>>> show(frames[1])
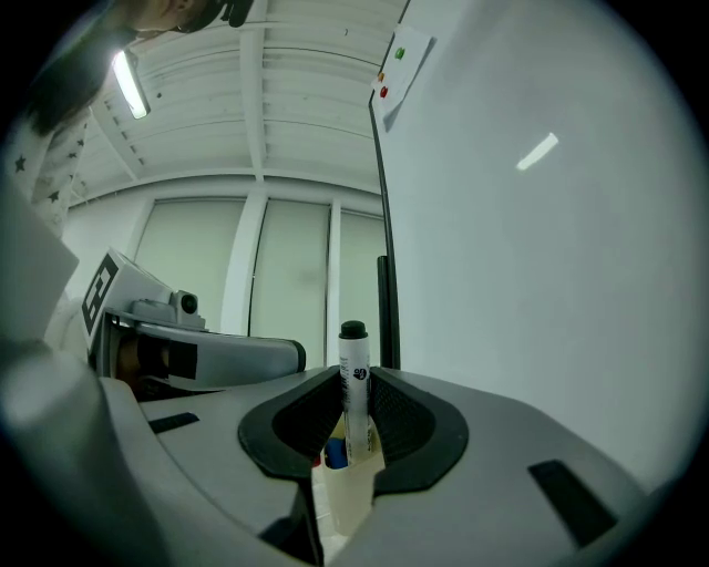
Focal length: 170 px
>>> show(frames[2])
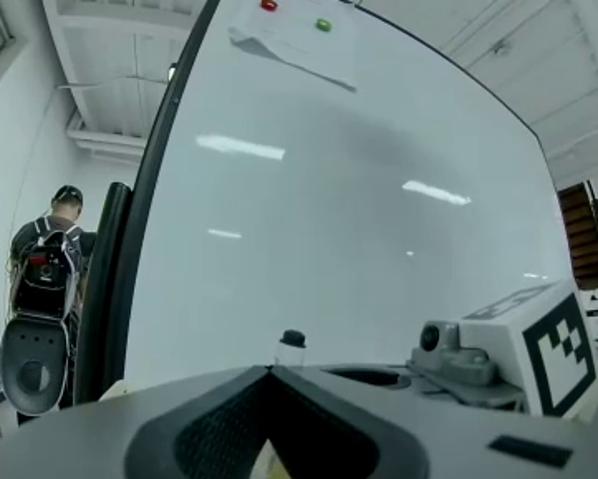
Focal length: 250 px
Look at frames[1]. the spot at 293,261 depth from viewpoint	1.6 m
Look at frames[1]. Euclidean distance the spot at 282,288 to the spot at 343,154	1.4 m
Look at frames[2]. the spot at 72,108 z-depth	1.5 m
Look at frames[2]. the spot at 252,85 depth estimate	0.2 m
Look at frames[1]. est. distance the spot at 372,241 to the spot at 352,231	0.3 m
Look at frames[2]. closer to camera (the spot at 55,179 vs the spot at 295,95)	the spot at 295,95
